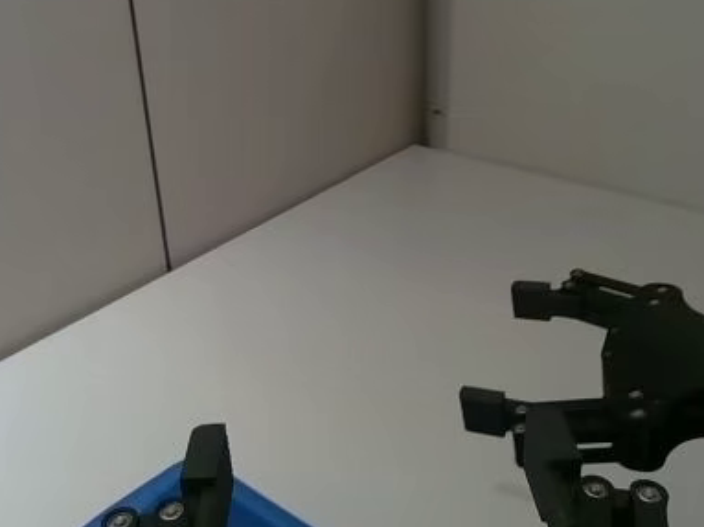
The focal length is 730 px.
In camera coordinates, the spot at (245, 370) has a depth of 54.3 cm.
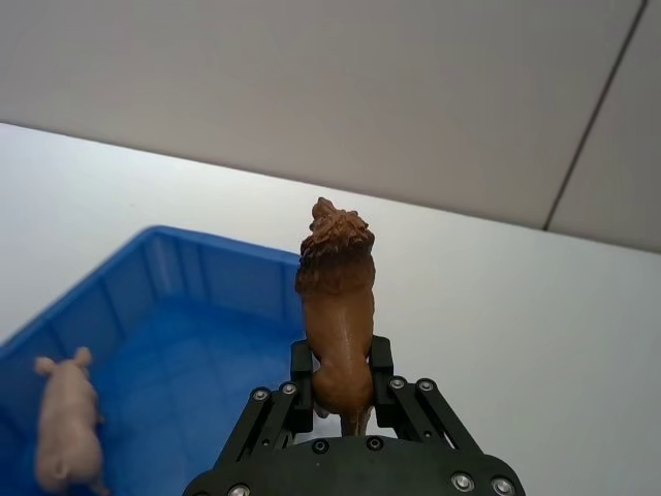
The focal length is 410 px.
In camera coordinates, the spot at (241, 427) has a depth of 12.9 cm.
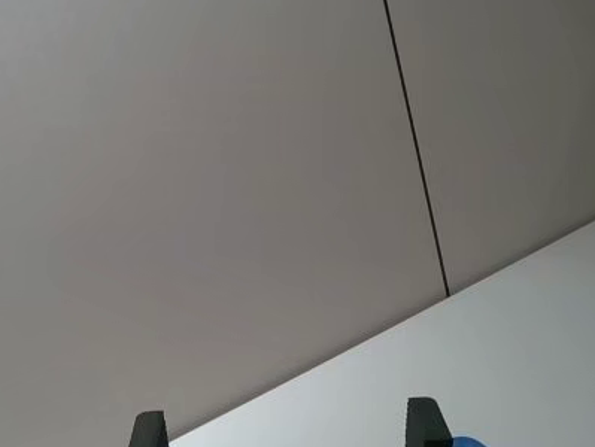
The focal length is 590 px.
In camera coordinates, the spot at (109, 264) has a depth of 49.9 cm.
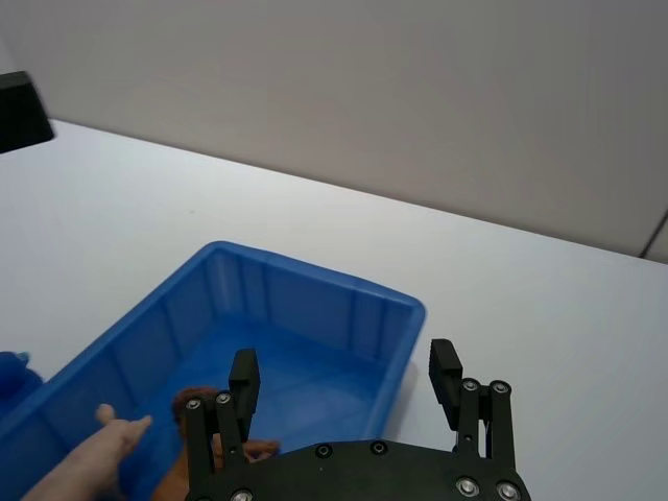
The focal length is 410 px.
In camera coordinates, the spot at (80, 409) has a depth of 23.6 cm.
